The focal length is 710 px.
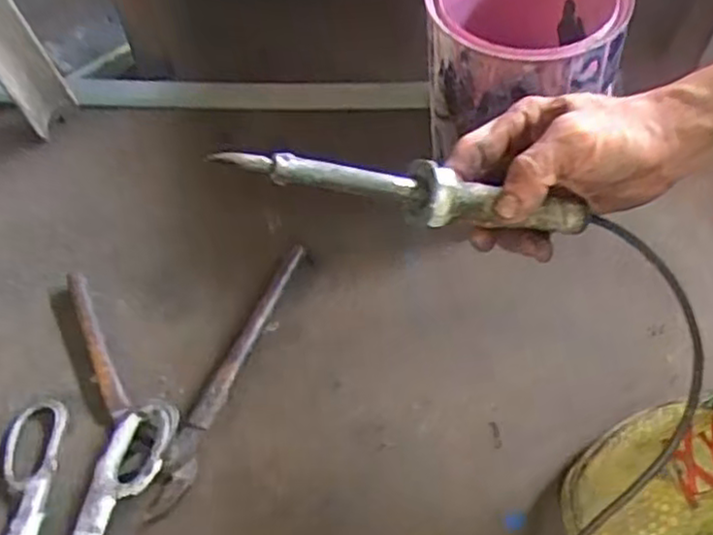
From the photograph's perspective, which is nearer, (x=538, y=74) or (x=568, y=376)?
(x=538, y=74)

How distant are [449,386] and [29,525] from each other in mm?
326

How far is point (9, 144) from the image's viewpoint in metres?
0.79

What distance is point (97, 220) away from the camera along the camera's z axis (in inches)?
29.08

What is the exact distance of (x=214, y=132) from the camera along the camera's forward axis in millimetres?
780

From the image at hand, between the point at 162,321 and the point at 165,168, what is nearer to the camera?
the point at 162,321

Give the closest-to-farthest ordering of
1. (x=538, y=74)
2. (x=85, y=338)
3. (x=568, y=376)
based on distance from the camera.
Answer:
1. (x=538, y=74)
2. (x=568, y=376)
3. (x=85, y=338)

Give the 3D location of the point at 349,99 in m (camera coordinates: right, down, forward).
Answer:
(-0.006, -0.181, 0.771)

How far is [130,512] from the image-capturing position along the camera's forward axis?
542 mm

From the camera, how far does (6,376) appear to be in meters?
0.64

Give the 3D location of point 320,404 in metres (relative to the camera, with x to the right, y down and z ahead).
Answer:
(-0.028, 0.112, 0.586)

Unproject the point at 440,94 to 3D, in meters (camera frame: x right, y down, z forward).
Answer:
(0.071, -0.144, 0.588)

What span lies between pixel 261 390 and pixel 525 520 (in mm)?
233

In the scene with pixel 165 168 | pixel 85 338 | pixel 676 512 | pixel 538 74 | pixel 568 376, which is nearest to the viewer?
pixel 676 512

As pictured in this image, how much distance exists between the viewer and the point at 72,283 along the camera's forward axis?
0.67m

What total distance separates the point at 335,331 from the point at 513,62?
10.46 inches

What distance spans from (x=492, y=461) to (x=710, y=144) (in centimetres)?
29.3

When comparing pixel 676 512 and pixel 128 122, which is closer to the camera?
pixel 676 512

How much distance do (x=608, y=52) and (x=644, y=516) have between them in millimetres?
332

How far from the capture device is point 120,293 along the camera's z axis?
675mm

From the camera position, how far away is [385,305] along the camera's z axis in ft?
2.03

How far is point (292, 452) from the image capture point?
56.6cm

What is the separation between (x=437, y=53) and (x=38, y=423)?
0.43 m
